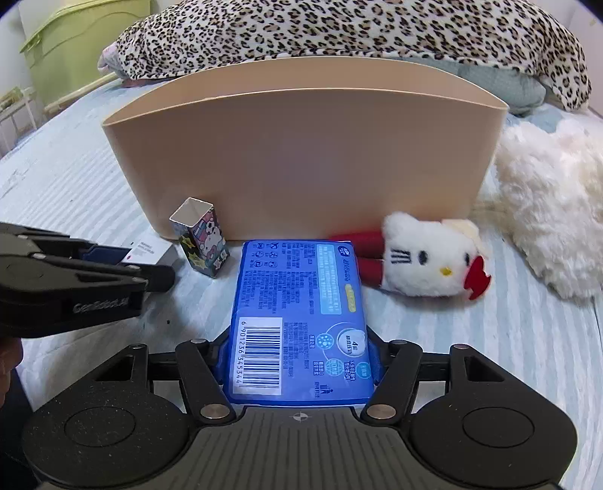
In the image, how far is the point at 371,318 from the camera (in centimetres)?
17.7

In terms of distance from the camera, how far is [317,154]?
0.494ft

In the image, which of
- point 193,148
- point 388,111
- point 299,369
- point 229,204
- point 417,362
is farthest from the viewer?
point 229,204

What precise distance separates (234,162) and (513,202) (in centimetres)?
21.3

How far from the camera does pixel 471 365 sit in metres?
0.077

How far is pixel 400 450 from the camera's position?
0.045 m

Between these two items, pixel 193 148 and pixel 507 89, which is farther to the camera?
pixel 507 89

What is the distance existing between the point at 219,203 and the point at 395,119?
0.123 metres

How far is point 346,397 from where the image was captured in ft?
0.308

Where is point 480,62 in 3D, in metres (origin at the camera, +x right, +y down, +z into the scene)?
(0.398, -0.450, 0.409)

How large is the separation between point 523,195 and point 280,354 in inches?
8.40

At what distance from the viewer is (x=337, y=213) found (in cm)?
18.4

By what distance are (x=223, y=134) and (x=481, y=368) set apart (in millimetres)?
162

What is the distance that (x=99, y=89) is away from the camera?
2.619 ft

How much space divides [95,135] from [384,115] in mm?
600

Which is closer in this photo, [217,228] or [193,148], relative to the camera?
[193,148]

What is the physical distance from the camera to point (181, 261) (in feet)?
0.686

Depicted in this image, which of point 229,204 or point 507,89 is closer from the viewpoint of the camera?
point 229,204

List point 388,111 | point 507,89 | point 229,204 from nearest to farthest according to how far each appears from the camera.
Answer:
1. point 388,111
2. point 229,204
3. point 507,89

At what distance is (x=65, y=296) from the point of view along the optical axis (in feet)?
0.279

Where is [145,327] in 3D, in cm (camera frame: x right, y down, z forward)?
(-10.9, 4.4, 17.2)

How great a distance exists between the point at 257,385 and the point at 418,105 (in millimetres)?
152

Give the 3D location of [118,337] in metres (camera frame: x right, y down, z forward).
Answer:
(-0.131, 0.052, 0.166)
